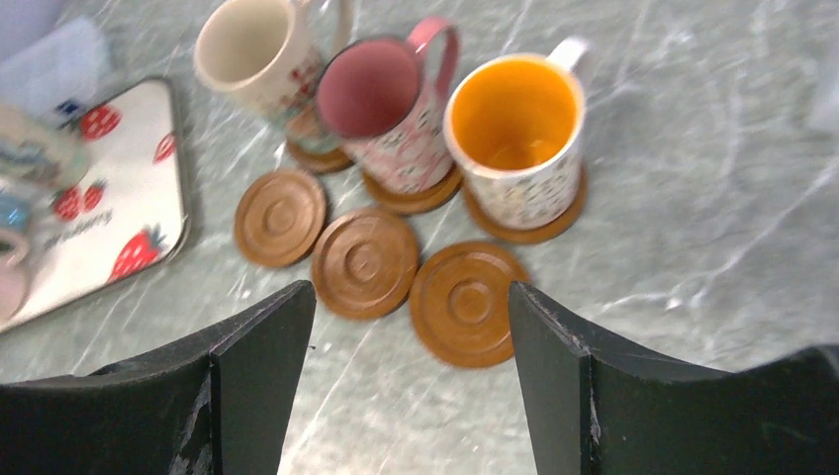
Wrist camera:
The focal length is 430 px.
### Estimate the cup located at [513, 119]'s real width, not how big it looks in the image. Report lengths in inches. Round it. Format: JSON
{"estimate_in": 3}

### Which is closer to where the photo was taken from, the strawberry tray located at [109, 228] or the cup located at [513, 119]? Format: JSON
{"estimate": "cup"}

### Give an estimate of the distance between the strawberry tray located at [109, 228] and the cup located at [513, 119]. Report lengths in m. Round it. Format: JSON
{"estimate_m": 0.50}

